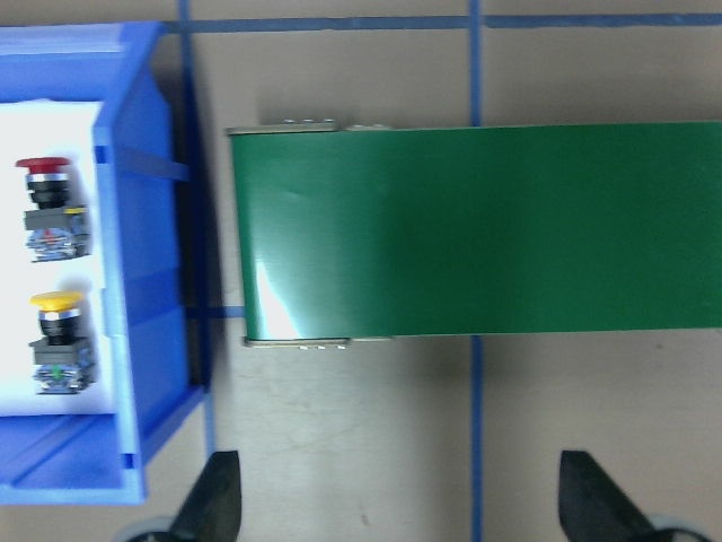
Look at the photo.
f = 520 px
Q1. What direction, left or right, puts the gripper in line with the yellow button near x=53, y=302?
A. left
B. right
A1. A

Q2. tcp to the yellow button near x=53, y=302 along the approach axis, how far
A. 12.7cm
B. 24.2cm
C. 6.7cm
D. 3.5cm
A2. B

